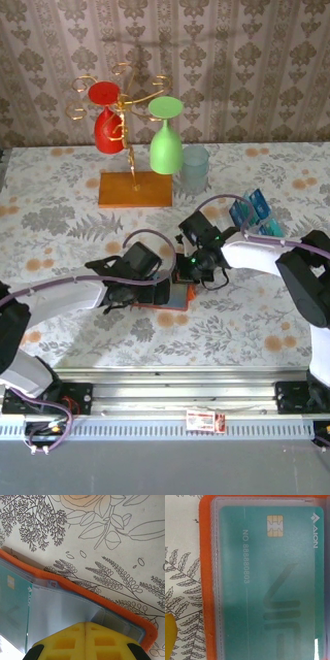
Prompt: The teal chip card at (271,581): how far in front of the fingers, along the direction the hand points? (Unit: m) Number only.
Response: 0.016

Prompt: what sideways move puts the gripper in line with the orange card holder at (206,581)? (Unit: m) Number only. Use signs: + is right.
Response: -0.037

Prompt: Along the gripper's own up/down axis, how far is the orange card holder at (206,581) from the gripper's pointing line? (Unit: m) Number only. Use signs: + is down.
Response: -0.010

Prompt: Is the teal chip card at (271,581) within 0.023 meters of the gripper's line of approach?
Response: yes

